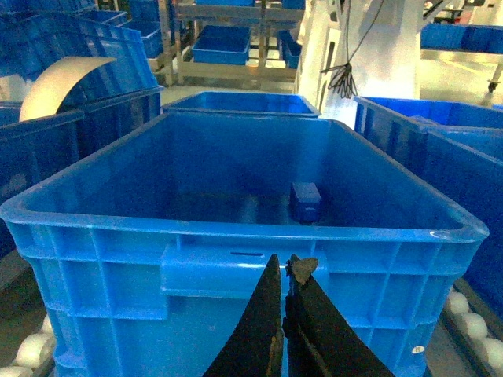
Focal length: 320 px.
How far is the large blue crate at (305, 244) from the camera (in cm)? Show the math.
Physical size ≈ 29.5 cm
Edge pixels: (16, 244), (479, 244)
Apparent size = 479 − 16 = 463 px
Depth = focal length × physical size / apparent size = 320 × 29.5 / 463 = 20.4 cm
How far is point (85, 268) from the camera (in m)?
0.205
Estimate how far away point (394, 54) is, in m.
1.164
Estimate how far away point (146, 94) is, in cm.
84.8
